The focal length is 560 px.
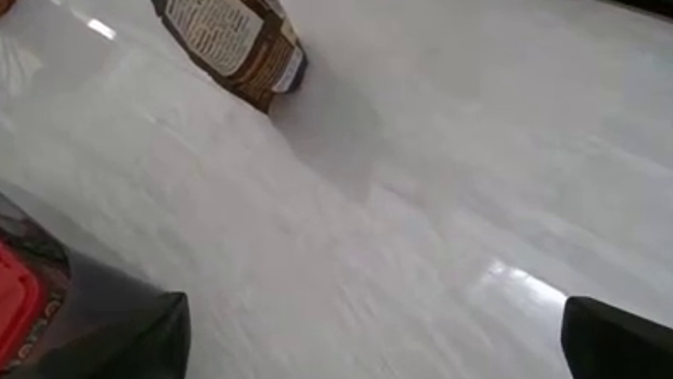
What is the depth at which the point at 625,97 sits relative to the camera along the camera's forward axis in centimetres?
26.7

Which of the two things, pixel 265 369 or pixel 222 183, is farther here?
pixel 222 183

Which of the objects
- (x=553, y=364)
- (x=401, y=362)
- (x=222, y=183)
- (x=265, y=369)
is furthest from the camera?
(x=222, y=183)

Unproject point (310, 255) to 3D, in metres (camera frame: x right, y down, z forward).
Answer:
(-0.014, 0.036, 0.302)

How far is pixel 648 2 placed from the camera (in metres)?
0.281

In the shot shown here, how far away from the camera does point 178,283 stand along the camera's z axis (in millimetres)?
332

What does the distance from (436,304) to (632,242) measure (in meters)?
0.089

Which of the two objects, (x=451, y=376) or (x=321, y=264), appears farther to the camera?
(x=321, y=264)

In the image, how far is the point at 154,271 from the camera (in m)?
0.343

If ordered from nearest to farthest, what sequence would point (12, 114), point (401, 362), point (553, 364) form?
point (553, 364), point (401, 362), point (12, 114)

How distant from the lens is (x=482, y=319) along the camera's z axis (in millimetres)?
252

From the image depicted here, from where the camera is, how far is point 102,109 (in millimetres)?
425

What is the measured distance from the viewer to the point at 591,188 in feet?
0.841

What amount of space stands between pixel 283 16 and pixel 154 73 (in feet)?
0.445

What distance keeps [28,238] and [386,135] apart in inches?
7.74

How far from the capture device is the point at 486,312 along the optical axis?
0.831ft

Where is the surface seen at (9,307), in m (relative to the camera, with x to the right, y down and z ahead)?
(-0.153, 0.055, 0.253)

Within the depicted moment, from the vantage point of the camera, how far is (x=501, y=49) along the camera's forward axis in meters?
0.304

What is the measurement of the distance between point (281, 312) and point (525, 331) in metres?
0.125

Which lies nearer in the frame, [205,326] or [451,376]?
[451,376]

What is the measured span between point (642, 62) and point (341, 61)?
6.42 inches

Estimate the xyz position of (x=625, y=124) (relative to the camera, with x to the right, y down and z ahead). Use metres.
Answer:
(0.134, -0.030, 0.262)

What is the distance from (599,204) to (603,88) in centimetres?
6.0
